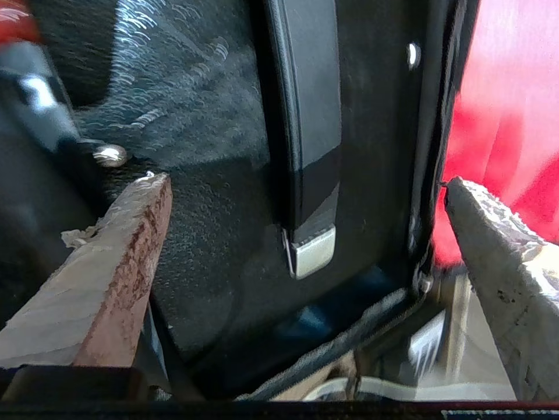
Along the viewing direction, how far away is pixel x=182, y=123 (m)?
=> About 0.141 m from the camera.
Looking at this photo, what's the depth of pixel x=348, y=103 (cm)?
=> It's 18.0 cm away.
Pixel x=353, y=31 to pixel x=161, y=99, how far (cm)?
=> approx 8.9 cm
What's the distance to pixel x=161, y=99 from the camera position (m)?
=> Looks like 0.132 m.
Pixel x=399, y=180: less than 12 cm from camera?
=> No
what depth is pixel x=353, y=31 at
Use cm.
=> 16.4 cm, roughly.
